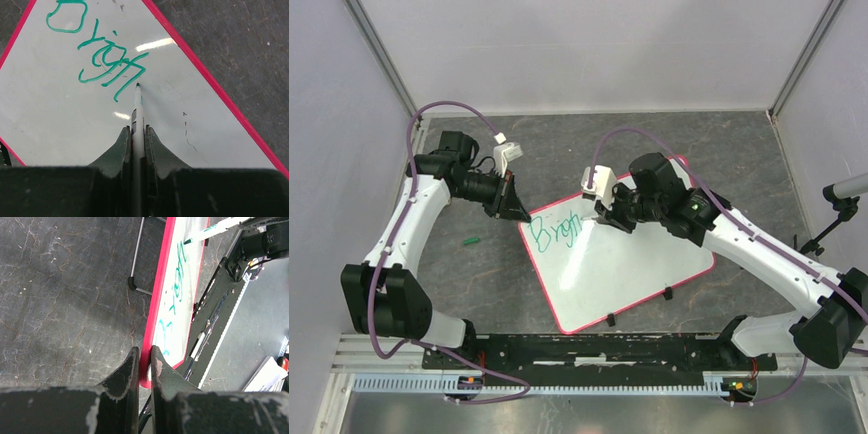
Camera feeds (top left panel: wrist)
depth to the white marker seen at (137, 106) (centimeters):
16.0
the point at (240, 160) vs the whiteboard seen at (41, 113) farther:
whiteboard seen at (41, 113)
depth separation the point at (163, 127) to the point at (218, 71) (centimeters):
20.3
